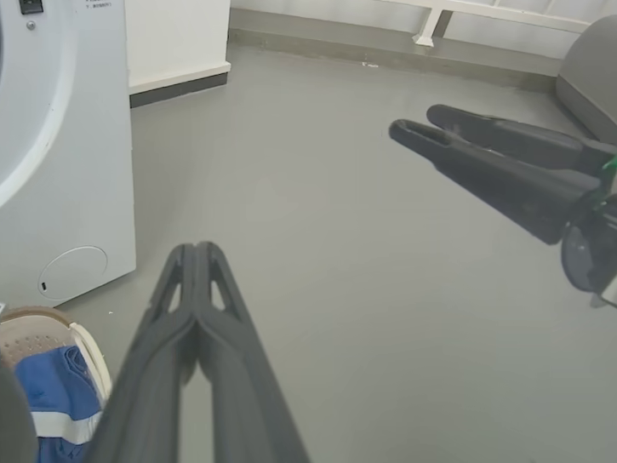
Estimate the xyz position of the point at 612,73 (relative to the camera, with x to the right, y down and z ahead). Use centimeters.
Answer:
(89.3, -47.2, 140.7)

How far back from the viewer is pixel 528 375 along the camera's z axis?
0.782 meters

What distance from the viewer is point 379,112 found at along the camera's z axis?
1407 mm

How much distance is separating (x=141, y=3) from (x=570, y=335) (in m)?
1.197

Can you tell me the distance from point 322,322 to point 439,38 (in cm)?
158.4

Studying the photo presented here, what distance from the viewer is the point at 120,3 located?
1.334ft

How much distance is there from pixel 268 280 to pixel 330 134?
59.8 cm

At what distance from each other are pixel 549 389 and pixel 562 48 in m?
1.641

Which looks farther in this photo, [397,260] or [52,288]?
[397,260]

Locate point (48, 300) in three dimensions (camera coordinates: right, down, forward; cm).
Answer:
(-40.1, 10.9, 58.1)

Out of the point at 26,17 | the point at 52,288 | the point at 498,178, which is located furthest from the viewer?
the point at 52,288

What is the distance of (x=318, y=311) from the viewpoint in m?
0.777

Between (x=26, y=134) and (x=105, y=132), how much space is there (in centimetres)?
9.2

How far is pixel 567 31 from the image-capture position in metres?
1.807

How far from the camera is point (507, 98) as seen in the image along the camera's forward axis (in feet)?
5.561

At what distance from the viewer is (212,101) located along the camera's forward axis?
4.141ft

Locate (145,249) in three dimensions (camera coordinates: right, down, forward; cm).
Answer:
(-32.0, 3.7, 77.6)

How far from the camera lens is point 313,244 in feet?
2.943

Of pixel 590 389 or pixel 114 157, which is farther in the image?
pixel 590 389

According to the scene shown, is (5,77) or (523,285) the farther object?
(523,285)

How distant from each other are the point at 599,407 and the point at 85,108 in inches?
35.51

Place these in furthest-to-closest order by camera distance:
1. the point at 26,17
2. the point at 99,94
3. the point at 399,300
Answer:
the point at 399,300 > the point at 99,94 > the point at 26,17

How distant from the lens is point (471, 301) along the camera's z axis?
0.876 meters
